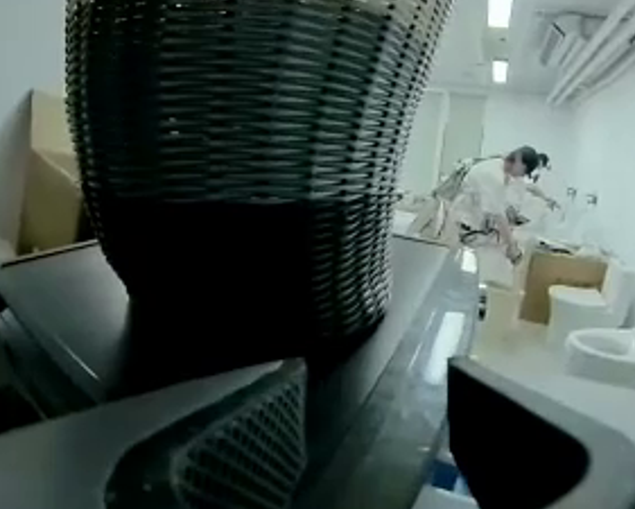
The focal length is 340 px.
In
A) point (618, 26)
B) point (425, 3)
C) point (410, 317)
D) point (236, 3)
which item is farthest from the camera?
point (618, 26)

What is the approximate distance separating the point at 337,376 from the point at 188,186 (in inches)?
7.36

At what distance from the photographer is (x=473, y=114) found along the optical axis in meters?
4.291

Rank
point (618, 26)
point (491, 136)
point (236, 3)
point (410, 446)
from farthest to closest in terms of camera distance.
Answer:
1. point (491, 136)
2. point (618, 26)
3. point (410, 446)
4. point (236, 3)

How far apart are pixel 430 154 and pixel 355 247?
193.52 inches

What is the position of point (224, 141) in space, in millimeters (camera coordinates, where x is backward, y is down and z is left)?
(-221, -74, 64)

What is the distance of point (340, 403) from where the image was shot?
250mm

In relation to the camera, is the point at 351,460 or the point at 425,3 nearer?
the point at 351,460

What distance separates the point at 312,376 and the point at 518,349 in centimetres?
245.8

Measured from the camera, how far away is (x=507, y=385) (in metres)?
0.075

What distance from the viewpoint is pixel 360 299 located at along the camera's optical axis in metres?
0.324

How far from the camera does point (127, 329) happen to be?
0.312 m

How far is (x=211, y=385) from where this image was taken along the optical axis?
0.282ft

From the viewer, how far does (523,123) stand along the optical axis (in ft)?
12.795

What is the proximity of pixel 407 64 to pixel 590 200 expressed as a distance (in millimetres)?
3835

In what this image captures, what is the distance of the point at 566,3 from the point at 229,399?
11.172 feet

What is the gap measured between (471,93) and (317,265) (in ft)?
16.865

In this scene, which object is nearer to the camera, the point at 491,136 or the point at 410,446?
the point at 410,446

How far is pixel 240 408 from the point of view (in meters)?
0.078

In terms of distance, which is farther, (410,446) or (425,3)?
(425,3)

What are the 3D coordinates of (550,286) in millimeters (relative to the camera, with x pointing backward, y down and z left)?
(-2417, 326, -1878)

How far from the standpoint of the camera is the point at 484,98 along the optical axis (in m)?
4.175

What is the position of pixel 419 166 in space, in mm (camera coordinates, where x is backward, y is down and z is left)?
(-4821, -1310, -1518)
